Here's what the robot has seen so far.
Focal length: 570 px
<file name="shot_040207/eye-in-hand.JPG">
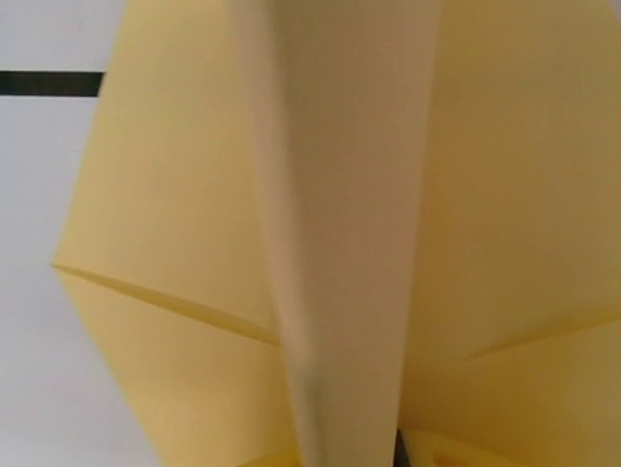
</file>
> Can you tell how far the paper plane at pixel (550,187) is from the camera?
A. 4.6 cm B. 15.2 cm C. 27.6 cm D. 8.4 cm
D.
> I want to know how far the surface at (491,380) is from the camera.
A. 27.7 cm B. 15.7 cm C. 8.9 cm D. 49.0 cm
C.
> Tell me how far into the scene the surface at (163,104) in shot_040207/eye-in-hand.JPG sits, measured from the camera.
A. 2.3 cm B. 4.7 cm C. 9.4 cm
C.
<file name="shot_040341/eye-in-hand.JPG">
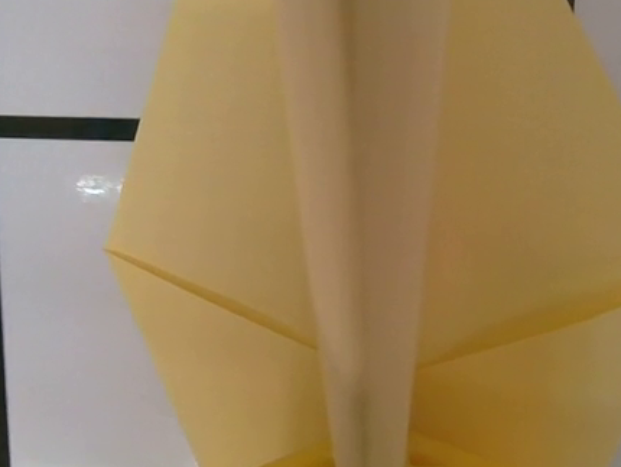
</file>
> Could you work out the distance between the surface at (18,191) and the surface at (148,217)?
3.0 cm
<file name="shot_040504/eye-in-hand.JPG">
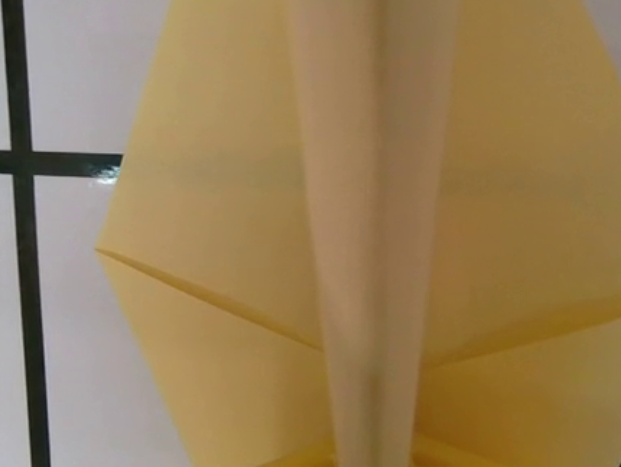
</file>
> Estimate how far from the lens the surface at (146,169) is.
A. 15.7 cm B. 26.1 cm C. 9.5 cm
C.
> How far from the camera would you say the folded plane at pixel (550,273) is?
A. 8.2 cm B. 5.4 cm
A.
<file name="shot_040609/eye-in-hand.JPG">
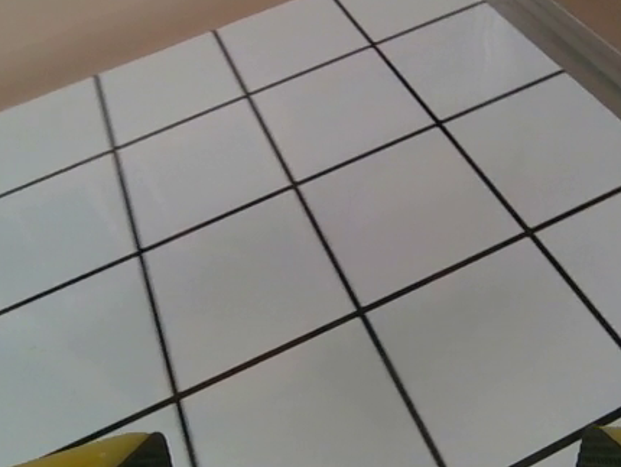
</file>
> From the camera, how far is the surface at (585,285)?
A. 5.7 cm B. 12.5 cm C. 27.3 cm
C.
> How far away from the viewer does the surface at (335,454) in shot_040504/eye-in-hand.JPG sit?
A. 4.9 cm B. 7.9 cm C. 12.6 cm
B.
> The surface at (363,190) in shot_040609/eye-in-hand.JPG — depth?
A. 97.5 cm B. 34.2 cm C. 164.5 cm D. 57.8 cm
B.
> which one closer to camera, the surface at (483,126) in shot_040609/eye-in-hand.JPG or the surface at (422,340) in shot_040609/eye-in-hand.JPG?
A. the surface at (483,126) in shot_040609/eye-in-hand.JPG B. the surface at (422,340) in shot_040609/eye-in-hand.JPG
B.
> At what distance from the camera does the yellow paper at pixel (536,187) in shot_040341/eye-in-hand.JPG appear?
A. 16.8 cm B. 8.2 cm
B.
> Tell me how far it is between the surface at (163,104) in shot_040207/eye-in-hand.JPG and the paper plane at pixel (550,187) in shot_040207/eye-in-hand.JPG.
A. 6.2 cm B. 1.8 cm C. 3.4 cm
A.
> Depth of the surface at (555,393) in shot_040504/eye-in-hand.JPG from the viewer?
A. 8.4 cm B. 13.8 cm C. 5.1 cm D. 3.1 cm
A.
